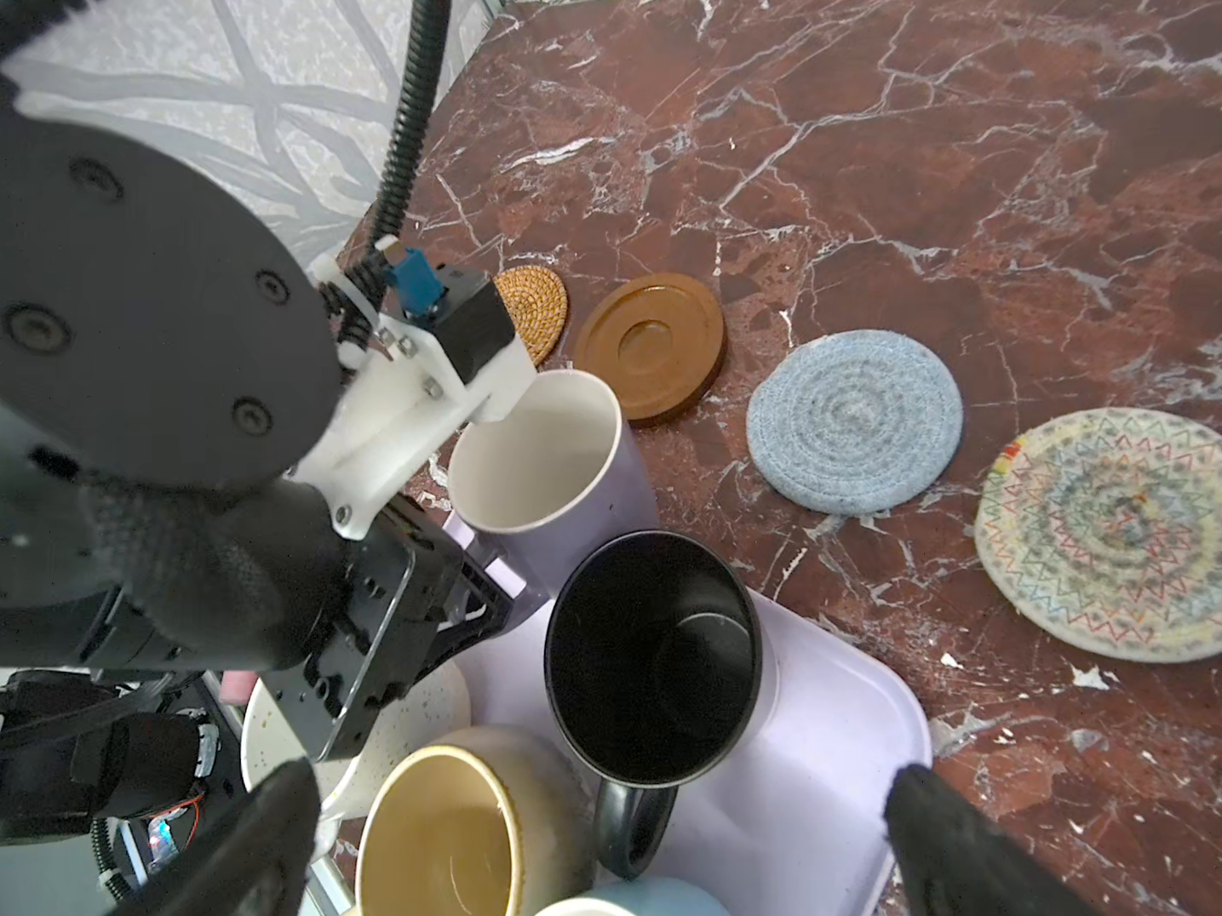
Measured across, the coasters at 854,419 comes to 10.9 centimeters.
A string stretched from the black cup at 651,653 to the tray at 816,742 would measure 8.7 centimeters.
